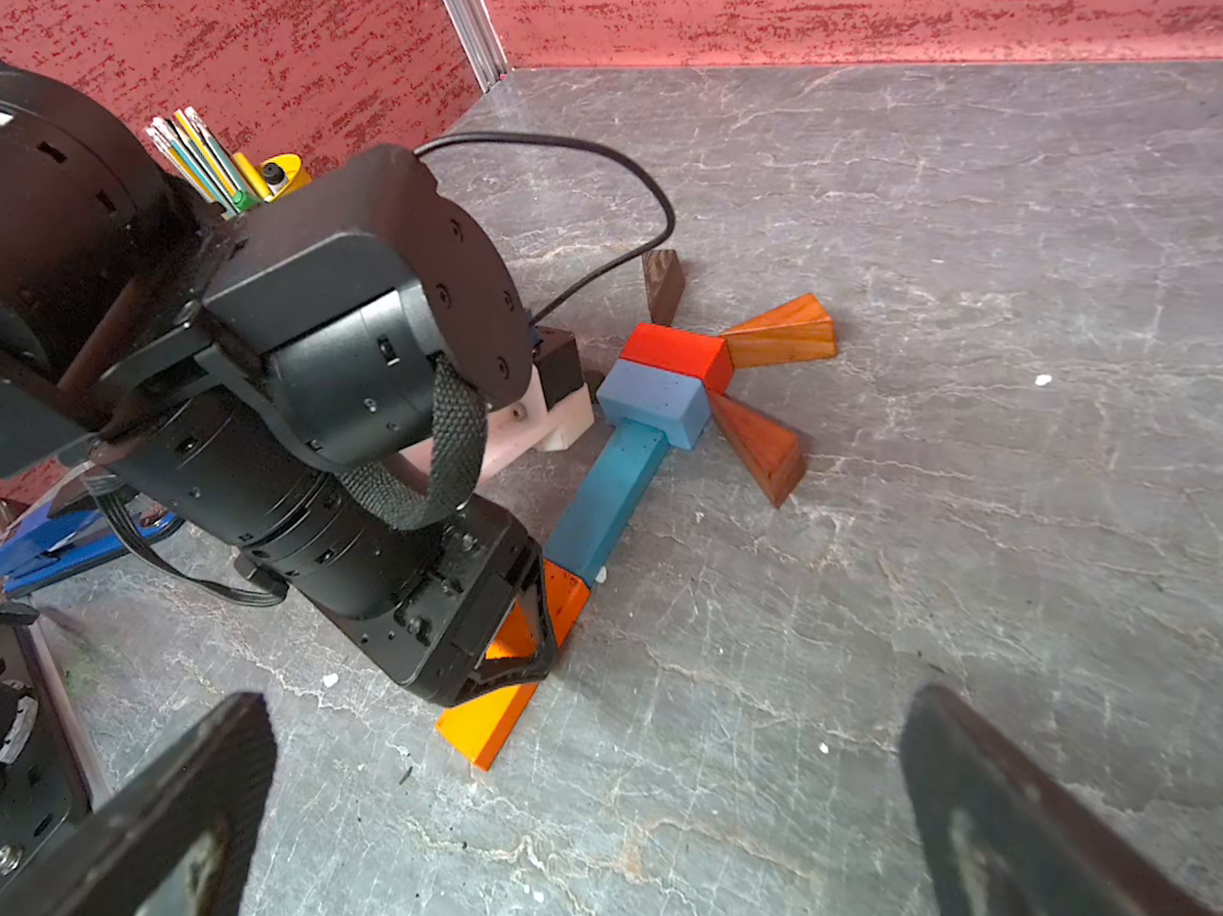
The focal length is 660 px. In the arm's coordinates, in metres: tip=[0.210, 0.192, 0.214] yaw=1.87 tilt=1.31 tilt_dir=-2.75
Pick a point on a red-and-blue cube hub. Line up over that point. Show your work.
Red-and-blue cube hub: pixel (671, 374)
Going straight down, the gripper lands: below the picture
Gap right in the picture ≈ -0.006 m
Gap up in the picture ≈ 0.239 m
Picture right, in the arm's axes = (cos(yaw), sin(yaw)) = (cos(1.87), sin(1.87)) = (-0.295, 0.956)
Picture up, in the arm's axes = (-sin(yaw), cos(yaw)) = (-0.956, -0.295)
Move = gap right · picture right + gap up · picture up = -0.006 · (-0.295, 0.956) + 0.239 · (-0.956, -0.295) = (-0.227, -0.076) m
Goal = tip + move = (0.210, 0.192) + (-0.227, -0.076) = (-0.017, 0.116) m
Distance to move = √((-0.227)² + (-0.076)²) = 0.239 m
Lined up to begin with (within 0.02 m)? 0.239 ≥ 0.02, so no
